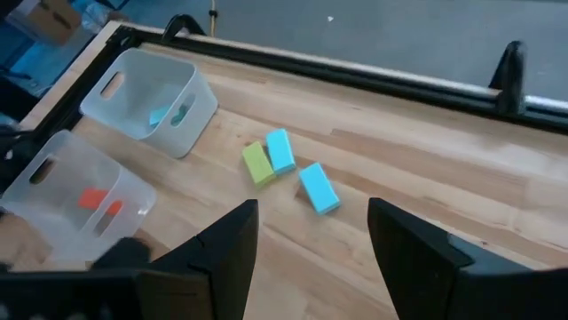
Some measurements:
Q1. Estimate the distance from the fingertips to the green block. (in centimetres)
A1. 29.6 cm

